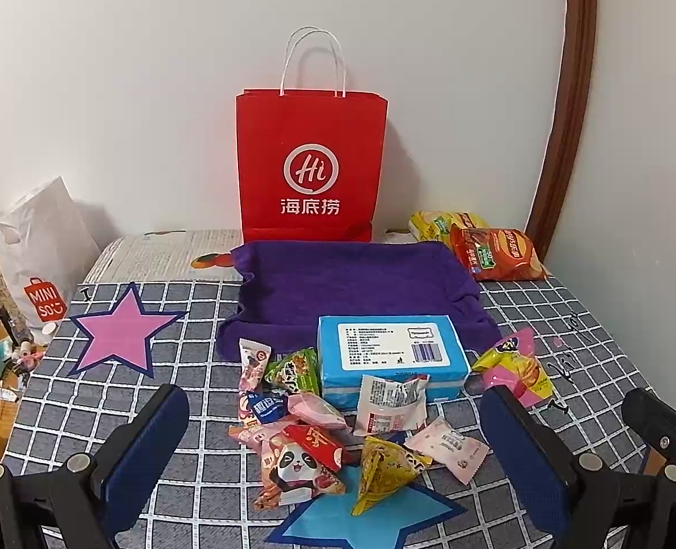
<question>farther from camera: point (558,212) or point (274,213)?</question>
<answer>point (558,212)</answer>
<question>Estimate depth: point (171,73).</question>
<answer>49.6 cm</answer>
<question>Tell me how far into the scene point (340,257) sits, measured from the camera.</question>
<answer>57.9 cm</answer>
